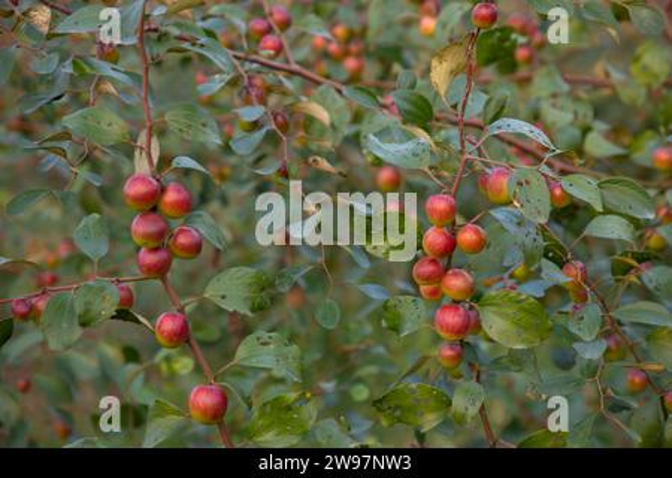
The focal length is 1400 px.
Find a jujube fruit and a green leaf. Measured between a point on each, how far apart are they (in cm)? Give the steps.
Jujube fruit: pixel (208, 404), depth ~ 92.3 cm
Green leaf: pixel (414, 407), depth ~ 95.3 cm
Offset in the image plane ~ 13.8 cm
Depth offset = 95.3 - 92.3 = 3.0 cm
Straight-line distance = sqrt(offset in the image plane**2 + depth offset**2) = sqrt(13.8**2 + 3.0**2) = 14.1 cm
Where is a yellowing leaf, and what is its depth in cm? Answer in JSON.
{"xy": [448, 64], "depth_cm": 92.1}
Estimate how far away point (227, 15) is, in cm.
115.0
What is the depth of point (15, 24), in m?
0.992
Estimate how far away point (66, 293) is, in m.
0.935
